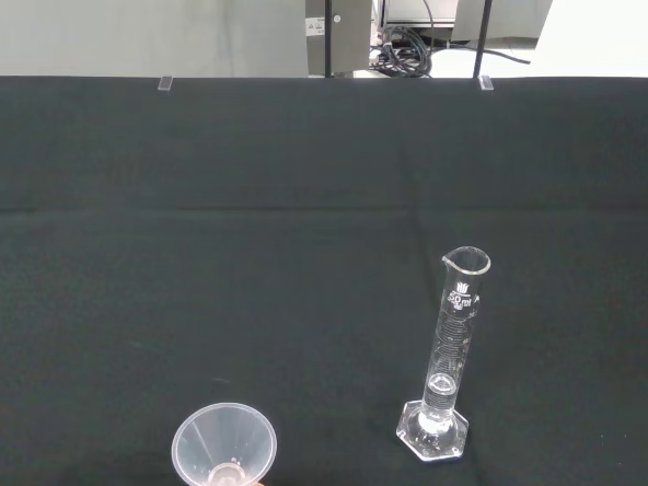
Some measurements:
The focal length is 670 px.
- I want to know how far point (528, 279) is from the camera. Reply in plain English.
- It's about 71.6 centimeters away.
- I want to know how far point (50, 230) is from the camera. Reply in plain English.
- It's about 75.8 centimeters away.
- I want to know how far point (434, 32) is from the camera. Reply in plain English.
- It's about 264.5 centimeters away.
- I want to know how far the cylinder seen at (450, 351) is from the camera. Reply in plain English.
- It's about 49.0 centimeters away.
